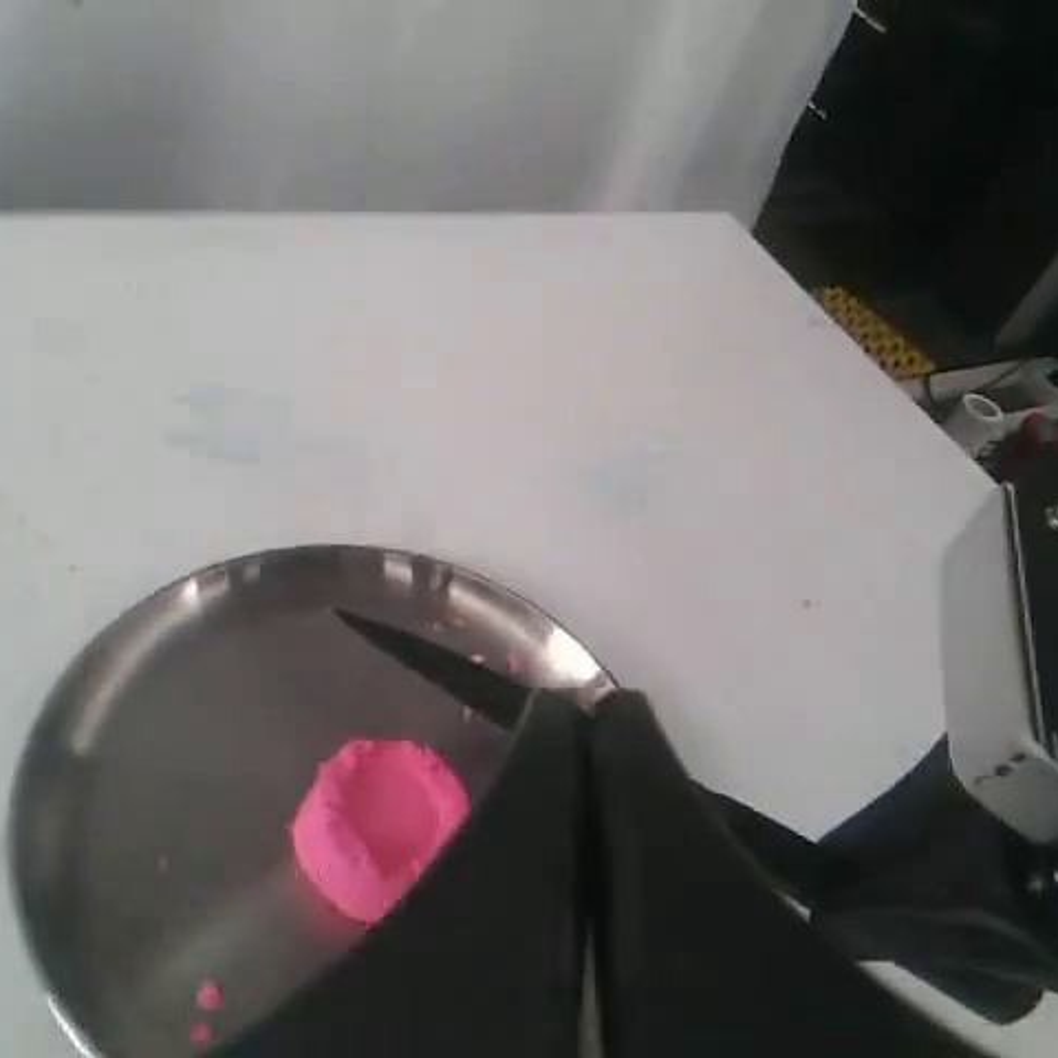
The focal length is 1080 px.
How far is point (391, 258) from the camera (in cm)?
75.7
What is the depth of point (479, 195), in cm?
91.7
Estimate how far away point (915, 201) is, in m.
2.822
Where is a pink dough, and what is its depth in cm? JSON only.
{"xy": [384, 805], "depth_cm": 42.9}
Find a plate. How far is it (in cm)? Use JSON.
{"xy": [188, 728], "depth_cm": 44.6}
